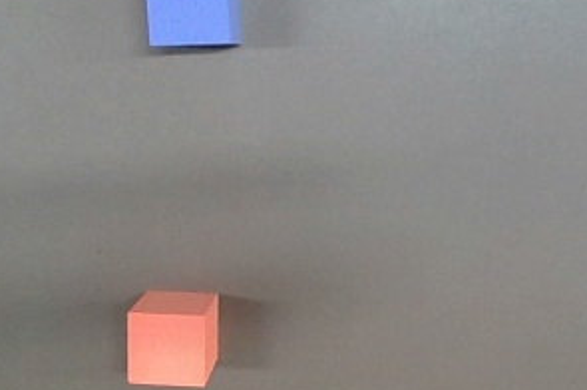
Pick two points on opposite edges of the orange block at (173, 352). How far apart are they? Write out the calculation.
True size: about 7.5 cm
Edge pixels: (173, 293), (173, 385)
Size in pixels = 385 - 293 = 92 px
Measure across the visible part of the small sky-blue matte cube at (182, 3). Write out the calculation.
True size: about 6.6 cm
Edge pixels: (147, 5), (239, 1)
Size in pixels = sqrt((239 - 147)^2 + (5 - 1)^2) = 92 px
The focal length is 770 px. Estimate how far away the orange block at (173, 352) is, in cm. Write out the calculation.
Distance from the camera = focal length * true size / size in pixels = 770 * 7.5 / 92 = 62.8 cm
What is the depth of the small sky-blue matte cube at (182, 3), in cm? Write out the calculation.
Distance from the camera = focal length * true size / size in pixels = 770 * 6.6 / 92 = 55.2 cm
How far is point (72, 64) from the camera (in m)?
0.625
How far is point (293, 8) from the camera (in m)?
0.612
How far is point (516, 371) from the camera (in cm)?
67.3
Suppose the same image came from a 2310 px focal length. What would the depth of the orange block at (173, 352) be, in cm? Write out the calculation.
Distance from the camera = focal length * true size / size in pixels = 2310 * 7.5 / 92 = 188.3 cm
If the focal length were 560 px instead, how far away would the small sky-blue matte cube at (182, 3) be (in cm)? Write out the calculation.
Distance from the camera = focal length * true size / size in pixels = 560 * 6.6 / 92 = 40.2 cm
